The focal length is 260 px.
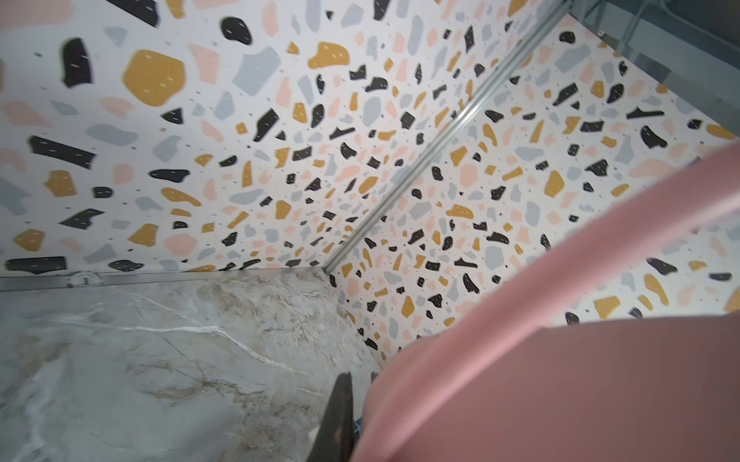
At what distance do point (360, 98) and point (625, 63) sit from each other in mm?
627

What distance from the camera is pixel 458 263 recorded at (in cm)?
75.2

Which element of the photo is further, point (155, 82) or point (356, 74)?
point (356, 74)

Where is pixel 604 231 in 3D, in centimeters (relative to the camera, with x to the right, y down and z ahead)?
(5.8, -0.3, 6.3)

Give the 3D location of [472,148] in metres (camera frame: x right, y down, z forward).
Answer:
(0.306, -0.253, 0.743)

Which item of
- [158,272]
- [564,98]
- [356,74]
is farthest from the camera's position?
[564,98]

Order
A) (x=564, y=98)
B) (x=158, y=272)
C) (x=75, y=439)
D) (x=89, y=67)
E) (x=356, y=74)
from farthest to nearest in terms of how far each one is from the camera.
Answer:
(x=564, y=98), (x=158, y=272), (x=356, y=74), (x=75, y=439), (x=89, y=67)

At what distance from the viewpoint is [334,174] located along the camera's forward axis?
62.4 centimetres

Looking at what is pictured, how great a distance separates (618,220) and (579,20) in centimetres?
89.1

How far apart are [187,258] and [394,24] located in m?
0.576

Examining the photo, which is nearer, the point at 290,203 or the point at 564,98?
the point at 290,203

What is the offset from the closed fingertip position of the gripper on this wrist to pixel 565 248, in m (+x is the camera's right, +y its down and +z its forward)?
(0.051, -0.050, -0.028)

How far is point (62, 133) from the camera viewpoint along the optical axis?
0.971 feet

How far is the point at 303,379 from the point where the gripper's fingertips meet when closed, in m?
0.547

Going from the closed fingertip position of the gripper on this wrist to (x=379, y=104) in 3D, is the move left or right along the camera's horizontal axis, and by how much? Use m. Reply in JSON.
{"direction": "right", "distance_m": 0.031}

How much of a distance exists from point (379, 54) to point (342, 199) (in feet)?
1.107

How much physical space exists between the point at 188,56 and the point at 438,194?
645 millimetres

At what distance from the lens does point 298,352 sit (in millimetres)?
609

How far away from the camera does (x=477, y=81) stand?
688 mm

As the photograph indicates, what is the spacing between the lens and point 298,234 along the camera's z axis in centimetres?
71.7

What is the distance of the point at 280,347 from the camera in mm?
586

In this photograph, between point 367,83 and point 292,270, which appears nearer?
point 367,83

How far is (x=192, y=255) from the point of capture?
547 millimetres

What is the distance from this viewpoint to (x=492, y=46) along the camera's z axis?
2.053 feet

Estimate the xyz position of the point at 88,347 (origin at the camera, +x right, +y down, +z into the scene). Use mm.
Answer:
(-390, 137, 364)

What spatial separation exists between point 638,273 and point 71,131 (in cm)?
98.5

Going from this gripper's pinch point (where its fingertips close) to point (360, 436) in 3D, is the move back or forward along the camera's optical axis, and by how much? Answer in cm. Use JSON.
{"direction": "back", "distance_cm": 2.8}
